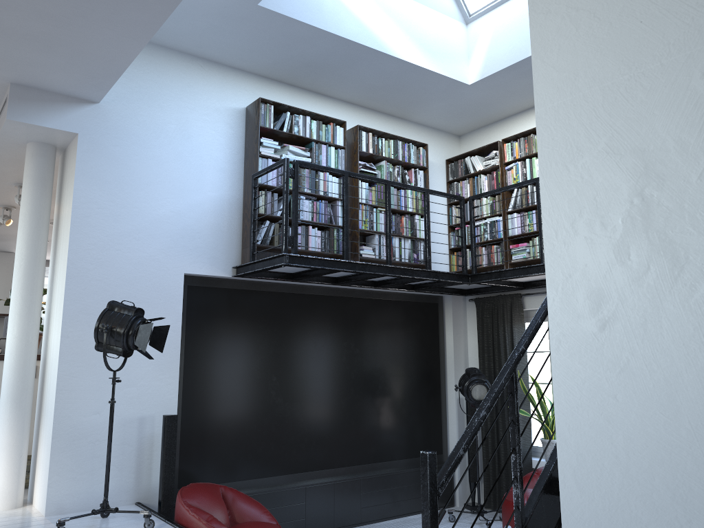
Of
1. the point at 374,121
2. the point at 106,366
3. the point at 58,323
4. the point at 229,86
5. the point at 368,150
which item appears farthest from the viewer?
the point at 374,121

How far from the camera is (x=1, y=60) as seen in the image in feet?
14.7

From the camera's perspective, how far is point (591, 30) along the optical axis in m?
1.21

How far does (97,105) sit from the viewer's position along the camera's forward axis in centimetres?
523

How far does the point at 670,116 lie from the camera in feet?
3.49

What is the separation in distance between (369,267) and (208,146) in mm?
1922

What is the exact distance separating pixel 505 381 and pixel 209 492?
3.25 m

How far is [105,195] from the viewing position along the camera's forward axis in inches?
203

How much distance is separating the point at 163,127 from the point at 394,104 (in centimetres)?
269

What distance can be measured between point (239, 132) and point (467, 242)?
3.01 m

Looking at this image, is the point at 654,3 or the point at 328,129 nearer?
the point at 654,3

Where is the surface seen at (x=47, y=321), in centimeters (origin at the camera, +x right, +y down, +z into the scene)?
(-262, 70, 524)

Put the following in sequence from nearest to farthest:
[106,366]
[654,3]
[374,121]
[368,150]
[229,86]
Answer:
[654,3] < [106,366] < [229,86] < [368,150] < [374,121]

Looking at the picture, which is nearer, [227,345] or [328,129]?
[227,345]

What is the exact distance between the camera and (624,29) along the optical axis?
1.15 metres

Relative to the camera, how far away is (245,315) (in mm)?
5879

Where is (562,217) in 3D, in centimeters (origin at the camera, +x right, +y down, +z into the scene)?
(42, -4, 122)

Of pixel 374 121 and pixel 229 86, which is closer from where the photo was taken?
pixel 229 86

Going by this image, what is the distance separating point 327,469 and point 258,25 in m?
4.31

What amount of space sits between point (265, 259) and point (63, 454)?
2.15 metres

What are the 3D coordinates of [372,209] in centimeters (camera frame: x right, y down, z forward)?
(22, -32, 653)

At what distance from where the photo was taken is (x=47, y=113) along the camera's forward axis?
196 inches

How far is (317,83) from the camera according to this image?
644 cm
